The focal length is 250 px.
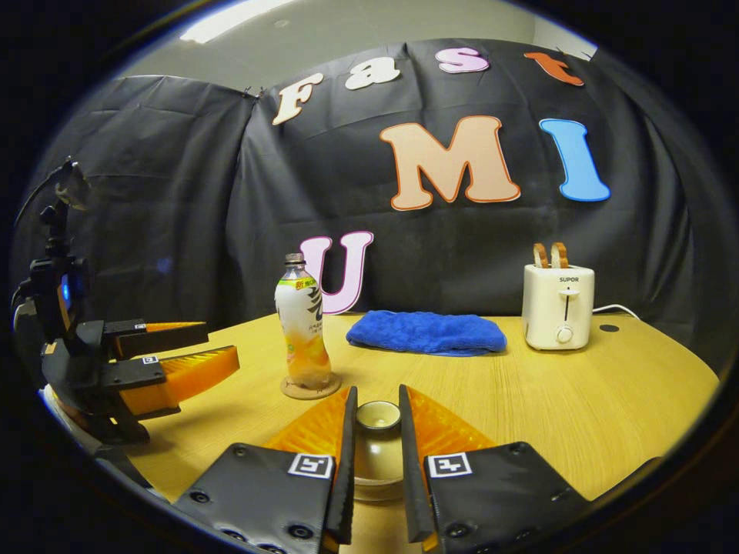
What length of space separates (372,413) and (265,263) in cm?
104.5

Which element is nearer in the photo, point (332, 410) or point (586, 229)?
point (332, 410)

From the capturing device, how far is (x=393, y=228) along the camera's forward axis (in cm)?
77.4

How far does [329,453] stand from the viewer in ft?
0.230

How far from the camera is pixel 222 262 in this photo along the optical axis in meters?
1.052

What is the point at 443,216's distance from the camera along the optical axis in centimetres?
69.3

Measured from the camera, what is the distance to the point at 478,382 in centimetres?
31.1

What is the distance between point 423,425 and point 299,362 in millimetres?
266

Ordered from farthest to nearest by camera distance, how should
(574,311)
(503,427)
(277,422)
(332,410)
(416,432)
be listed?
1. (574,311)
2. (277,422)
3. (503,427)
4. (332,410)
5. (416,432)

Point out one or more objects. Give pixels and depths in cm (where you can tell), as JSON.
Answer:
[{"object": "white toaster", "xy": [558, 308], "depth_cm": 33.6}, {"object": "wooden table", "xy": [577, 400]}, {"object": "folded blue cloth", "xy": [426, 332], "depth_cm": 49.3}]

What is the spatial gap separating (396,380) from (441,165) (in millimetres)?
668

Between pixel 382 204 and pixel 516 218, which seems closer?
pixel 516 218

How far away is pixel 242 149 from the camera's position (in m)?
0.996

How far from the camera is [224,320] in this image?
1.082m

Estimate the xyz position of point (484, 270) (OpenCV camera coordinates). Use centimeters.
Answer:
(33.8, -2.4, 66.3)

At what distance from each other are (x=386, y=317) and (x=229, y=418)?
1.516ft

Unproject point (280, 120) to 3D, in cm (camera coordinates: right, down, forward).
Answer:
(-44.9, -88.0, 91.6)

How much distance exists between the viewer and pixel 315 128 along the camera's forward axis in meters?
0.843
